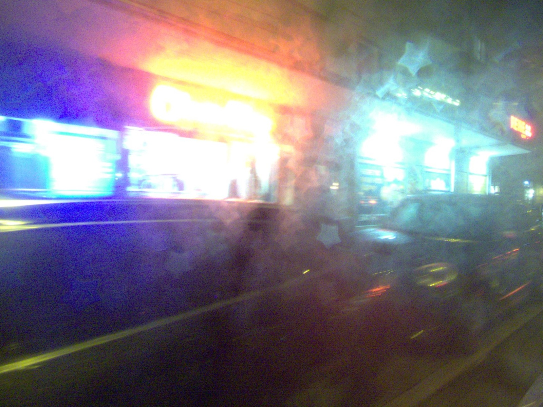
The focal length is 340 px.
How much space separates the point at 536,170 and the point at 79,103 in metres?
44.9

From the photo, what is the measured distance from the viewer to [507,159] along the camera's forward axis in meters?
38.8

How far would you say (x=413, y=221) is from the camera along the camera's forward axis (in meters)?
5.42

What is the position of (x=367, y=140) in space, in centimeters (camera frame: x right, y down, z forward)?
(304, -191, 1050)

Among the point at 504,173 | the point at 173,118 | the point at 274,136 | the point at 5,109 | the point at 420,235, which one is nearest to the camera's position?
the point at 420,235

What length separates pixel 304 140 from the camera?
892cm

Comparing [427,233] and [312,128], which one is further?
[312,128]

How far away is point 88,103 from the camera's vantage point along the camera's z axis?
5905mm

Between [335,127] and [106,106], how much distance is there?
5.99 meters

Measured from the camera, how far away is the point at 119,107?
6220mm

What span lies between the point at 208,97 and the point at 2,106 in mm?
5193

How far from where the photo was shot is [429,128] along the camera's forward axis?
1100cm

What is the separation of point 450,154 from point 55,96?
45.8 ft

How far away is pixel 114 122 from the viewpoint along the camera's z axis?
20.2 ft

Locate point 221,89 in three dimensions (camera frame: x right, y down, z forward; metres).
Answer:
(-0.26, -0.57, 1.75)

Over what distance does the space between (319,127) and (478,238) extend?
612cm

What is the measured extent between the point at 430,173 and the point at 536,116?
3428 centimetres

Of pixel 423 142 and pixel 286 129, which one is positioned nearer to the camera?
pixel 286 129

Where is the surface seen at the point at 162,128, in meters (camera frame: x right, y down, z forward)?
(-2.26, -1.51, 7.14)

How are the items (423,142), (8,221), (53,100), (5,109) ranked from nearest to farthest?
(8,221) < (5,109) < (53,100) < (423,142)

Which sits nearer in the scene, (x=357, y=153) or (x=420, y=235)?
(x=420, y=235)

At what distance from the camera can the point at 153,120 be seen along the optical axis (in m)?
6.46

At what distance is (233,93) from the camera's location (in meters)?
1.75
